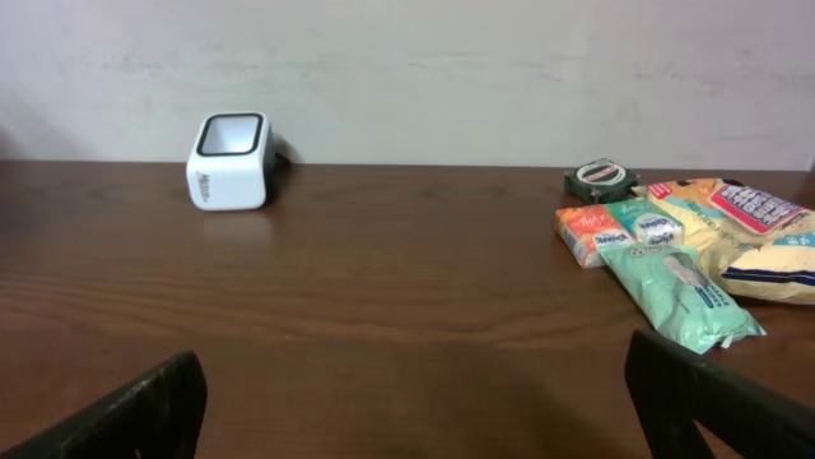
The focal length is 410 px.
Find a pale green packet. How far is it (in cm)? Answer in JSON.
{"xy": [694, 314], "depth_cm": 30.0}
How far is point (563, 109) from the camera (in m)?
0.555
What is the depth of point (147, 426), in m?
0.070
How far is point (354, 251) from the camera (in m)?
0.427
